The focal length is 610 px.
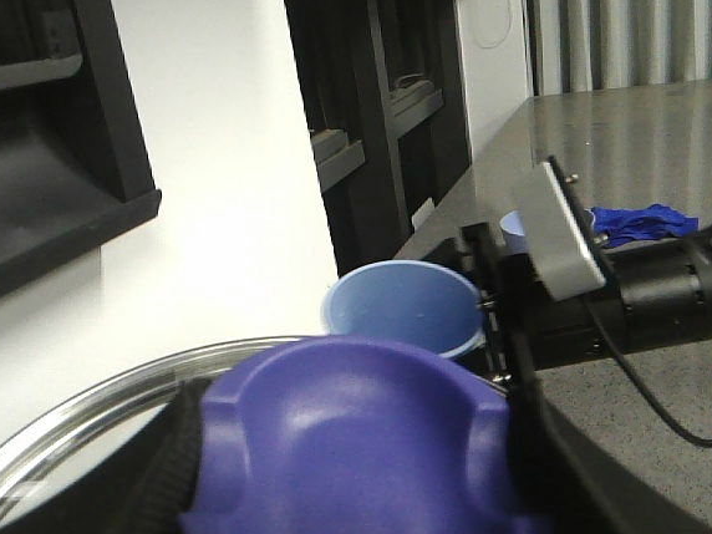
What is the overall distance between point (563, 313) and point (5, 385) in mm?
385

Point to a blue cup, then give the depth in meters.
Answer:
[405, 304], 0.359 meters

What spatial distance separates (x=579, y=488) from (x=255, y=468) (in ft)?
0.156

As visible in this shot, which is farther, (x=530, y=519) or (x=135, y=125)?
(x=135, y=125)

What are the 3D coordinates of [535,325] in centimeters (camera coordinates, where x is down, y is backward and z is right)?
(3.0, -31.8, 9.4)

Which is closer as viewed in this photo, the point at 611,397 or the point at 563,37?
the point at 611,397

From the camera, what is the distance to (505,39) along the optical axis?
92.53 inches

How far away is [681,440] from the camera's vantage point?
585mm

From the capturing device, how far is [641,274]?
1.011 ft

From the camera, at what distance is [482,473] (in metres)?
0.097

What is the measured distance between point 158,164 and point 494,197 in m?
0.905

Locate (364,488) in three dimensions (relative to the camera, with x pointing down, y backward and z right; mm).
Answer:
(36, -100, 1)

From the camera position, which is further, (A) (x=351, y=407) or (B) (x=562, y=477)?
(A) (x=351, y=407)

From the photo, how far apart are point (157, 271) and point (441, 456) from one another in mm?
521

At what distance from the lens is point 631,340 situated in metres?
0.318

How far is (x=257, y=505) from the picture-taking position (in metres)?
0.092

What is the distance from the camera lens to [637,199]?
46.04 inches

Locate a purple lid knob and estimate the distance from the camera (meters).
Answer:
(352,457), 0.103 meters

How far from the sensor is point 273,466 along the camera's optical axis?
98 mm
